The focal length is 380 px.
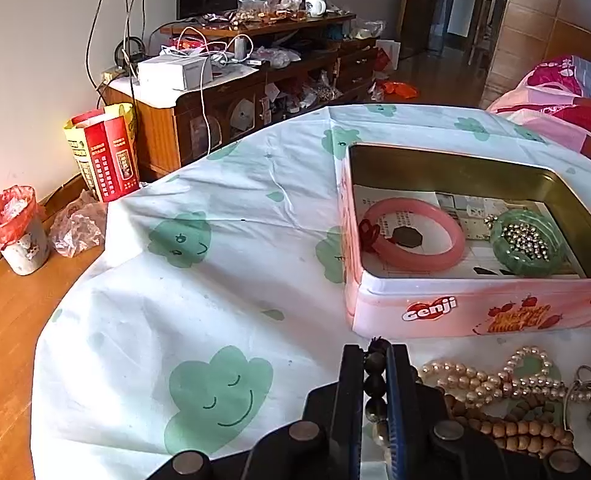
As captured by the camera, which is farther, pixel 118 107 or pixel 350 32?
pixel 350 32

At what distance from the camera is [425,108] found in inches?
17.99

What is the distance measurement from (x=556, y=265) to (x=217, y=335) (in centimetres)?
23.8

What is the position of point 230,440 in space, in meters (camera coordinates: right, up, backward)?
(-0.032, -0.086, -0.147)

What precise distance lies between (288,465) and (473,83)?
3588 mm

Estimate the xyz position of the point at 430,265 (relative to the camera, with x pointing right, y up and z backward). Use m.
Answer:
(0.090, -0.017, -0.241)

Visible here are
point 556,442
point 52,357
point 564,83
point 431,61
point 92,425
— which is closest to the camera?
point 556,442

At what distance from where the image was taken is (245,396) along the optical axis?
0.17m

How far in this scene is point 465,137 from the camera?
1.302ft

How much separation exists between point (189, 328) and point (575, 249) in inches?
11.72

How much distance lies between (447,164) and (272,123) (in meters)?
1.36

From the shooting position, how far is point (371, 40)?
1847 millimetres

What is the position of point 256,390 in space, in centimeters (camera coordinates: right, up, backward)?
(-2.0, -7.0, -16.8)

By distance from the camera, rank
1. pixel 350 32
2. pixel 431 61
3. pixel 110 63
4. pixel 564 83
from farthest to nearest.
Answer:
pixel 431 61 → pixel 350 32 → pixel 110 63 → pixel 564 83

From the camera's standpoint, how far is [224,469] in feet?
0.22

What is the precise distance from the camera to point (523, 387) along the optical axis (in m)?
0.17

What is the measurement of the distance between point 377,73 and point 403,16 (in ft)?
2.78

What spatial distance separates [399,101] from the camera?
217.2cm

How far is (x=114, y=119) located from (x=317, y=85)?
1005 mm

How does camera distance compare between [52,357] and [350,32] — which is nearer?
[52,357]

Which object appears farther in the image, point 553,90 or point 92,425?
point 553,90

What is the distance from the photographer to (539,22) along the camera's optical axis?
2123 mm

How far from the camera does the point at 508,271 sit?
243 millimetres
